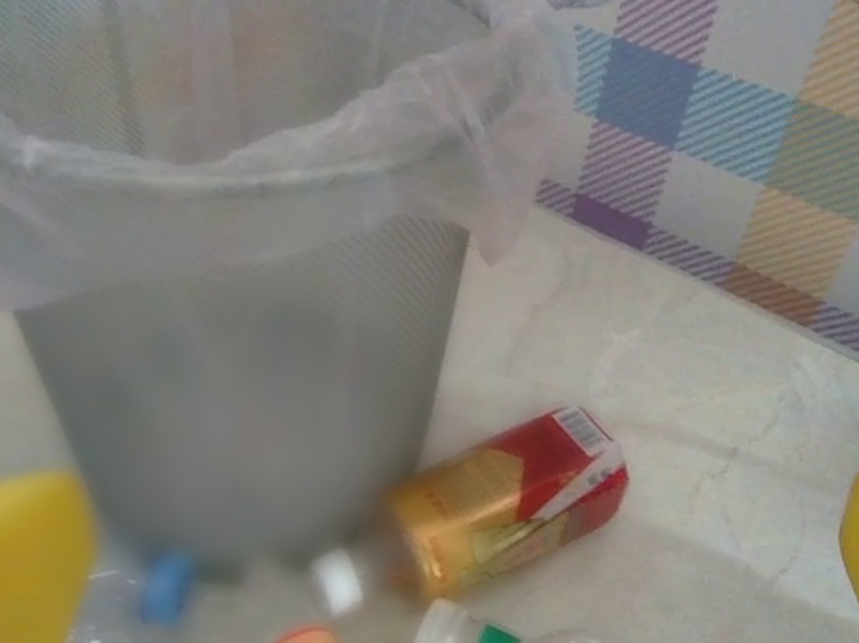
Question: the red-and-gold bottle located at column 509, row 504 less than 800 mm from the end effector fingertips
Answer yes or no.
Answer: Yes

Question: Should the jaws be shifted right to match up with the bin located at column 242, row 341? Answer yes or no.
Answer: No

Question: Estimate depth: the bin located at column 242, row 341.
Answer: 306 mm

